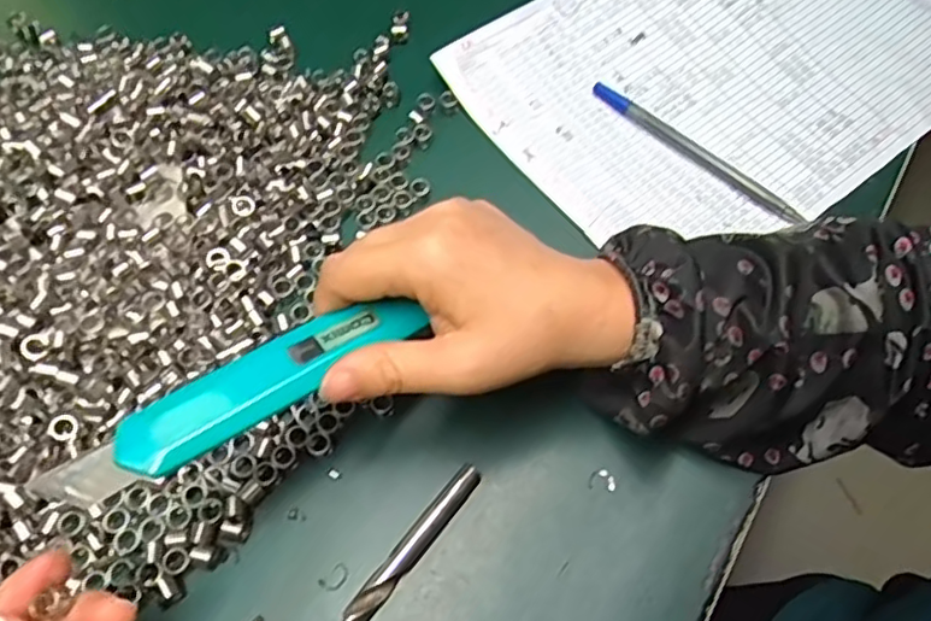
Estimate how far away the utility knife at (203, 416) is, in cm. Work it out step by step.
Edges: (54, 500), (414, 302)
True span parallel to the image plane ≈ 14.3 cm
Span in the image = √((414 - 54)² + (500 - 302)²) = 411 px
Focal length ≈ 720 px
Distance from the camera = focal length × true span / span in the image = 720 × 14.3 / 411 = 25.1 cm
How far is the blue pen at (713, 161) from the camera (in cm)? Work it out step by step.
Edges: (593, 87), (804, 224)
True span parallel to the image plane ≈ 13.9 cm
Span in the image = √((804 - 593)² + (224 - 87)²) = 252 px
Distance from the camera = focal length × true span / span in the image = 720 × 13.9 / 252 = 39.7 cm
